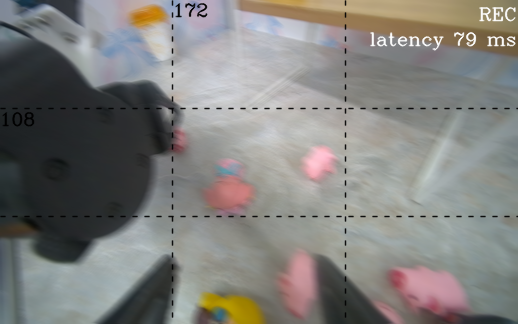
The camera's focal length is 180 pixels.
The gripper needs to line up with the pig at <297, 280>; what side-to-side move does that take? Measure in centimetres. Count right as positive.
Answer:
+4.2
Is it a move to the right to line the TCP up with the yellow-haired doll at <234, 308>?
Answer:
Nope
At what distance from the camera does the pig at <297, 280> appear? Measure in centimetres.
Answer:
15.5
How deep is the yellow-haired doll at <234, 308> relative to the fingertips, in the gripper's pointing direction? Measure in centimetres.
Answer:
1.8
